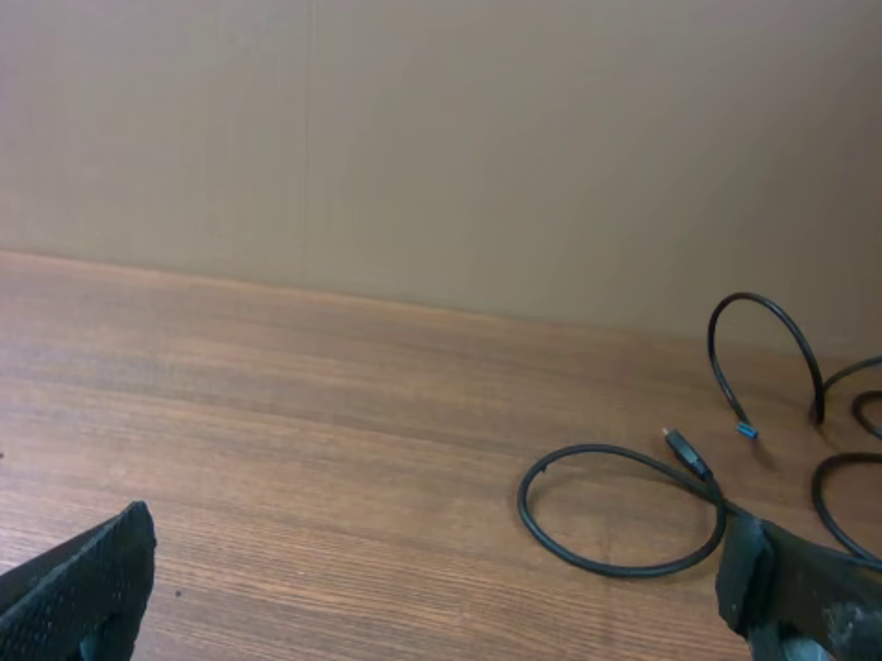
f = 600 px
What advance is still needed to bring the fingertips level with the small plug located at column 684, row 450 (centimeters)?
27.6cm in the pointing direction.

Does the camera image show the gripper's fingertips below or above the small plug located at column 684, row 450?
In the camera image, the gripper's fingertips are below the small plug located at column 684, row 450.

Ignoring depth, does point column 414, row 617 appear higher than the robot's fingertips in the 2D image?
No.

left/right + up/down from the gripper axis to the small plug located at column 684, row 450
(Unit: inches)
It's 6.5in right and 7.2in down.

